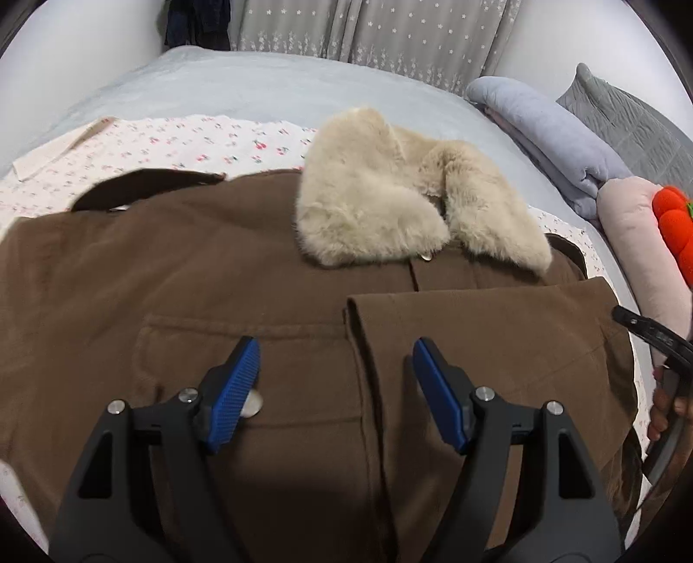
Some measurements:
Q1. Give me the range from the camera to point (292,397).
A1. around 0.113 meters

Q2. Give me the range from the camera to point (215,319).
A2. around 0.127 meters

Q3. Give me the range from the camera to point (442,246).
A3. around 0.176 meters

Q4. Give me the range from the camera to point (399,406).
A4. around 0.110 meters

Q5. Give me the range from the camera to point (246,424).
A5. around 0.101 meters

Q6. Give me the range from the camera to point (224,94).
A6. around 0.375 meters

